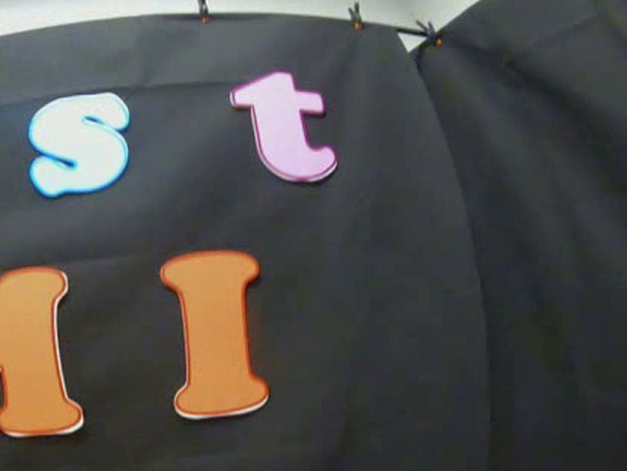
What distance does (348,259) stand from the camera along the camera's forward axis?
84.7 centimetres

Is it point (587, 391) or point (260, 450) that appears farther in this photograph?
point (587, 391)

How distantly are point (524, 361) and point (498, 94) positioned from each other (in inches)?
28.96

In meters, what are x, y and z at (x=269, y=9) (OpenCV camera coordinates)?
(-0.057, -0.635, 1.065)

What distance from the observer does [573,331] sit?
969mm

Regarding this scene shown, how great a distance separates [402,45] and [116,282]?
0.956 m

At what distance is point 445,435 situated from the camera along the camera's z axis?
82.0 centimetres

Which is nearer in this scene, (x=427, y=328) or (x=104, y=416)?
(x=104, y=416)

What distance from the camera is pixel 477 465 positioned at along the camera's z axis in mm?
837

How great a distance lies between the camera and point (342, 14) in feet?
3.855

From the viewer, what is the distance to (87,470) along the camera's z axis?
58.4 centimetres

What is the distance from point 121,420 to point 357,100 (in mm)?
827

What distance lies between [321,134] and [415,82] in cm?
34.8

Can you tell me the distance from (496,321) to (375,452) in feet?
1.320

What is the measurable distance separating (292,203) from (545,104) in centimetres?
78.8

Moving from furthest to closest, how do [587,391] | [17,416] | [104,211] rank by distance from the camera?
[587,391]
[104,211]
[17,416]

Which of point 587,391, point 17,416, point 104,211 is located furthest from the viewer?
point 587,391

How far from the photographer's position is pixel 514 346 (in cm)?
94.5

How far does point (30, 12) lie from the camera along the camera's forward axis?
843 mm

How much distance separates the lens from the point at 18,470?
1.797ft

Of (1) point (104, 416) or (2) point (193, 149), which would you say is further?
(2) point (193, 149)

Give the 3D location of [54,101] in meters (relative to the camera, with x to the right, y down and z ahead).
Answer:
(-0.420, -0.295, 0.735)

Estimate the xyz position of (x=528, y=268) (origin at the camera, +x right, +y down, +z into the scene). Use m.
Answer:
(0.494, 0.051, 1.027)
